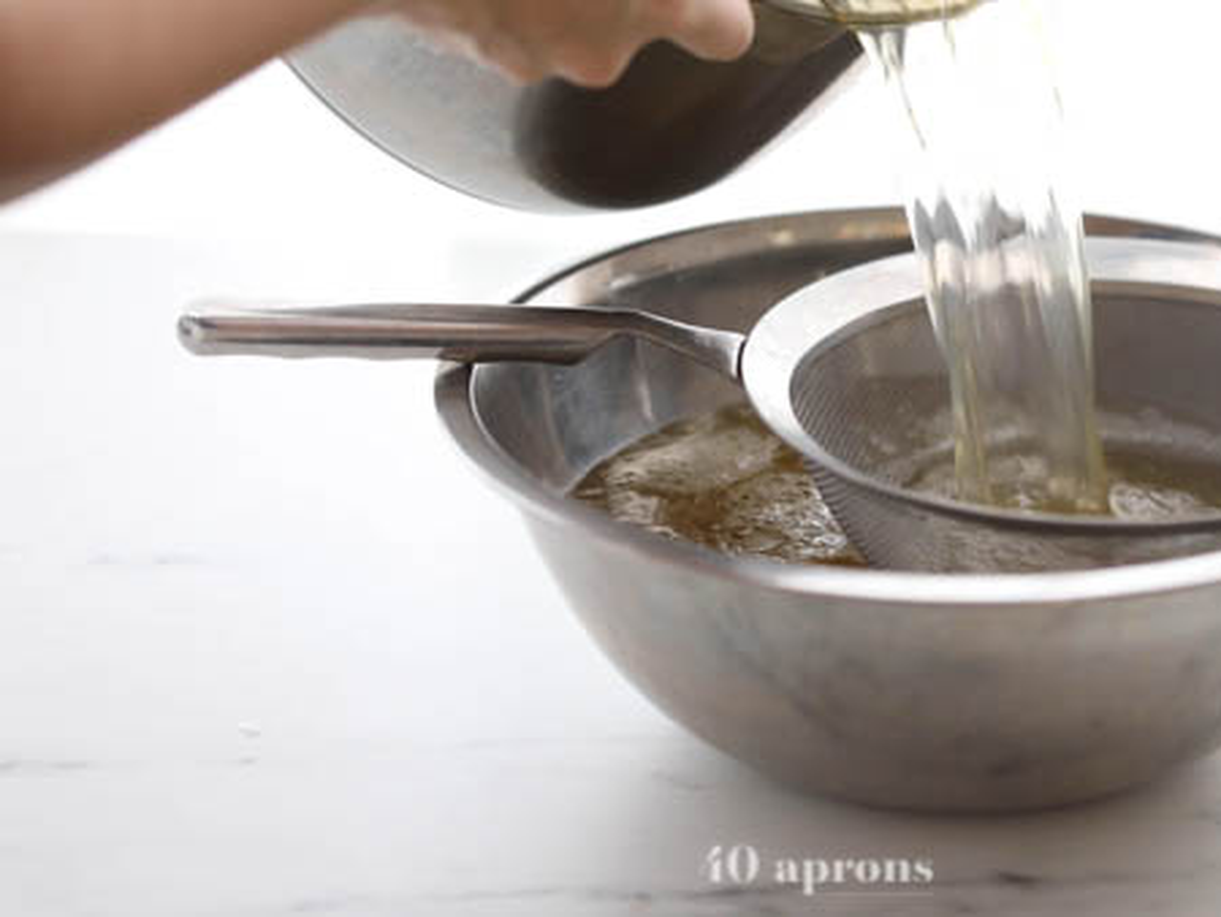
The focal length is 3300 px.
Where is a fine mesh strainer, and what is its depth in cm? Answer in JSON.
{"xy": [885, 381], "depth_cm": 104.3}
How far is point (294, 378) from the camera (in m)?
1.174
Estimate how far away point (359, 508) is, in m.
1.071
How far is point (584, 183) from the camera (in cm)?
102.0
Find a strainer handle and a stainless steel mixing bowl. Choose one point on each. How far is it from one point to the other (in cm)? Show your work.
Strainer handle: at (443, 335), depth ≈ 93.7 cm
Stainless steel mixing bowl: at (902, 633), depth ≈ 82.0 cm
Offset across the image ≈ 14.9 cm
Depth offset = 93.7 − 82.0 = 11.7 cm
Straight-line distance = √(offset across the image² + depth offset²) = √(14.9² + 11.7²) = 18.9 cm
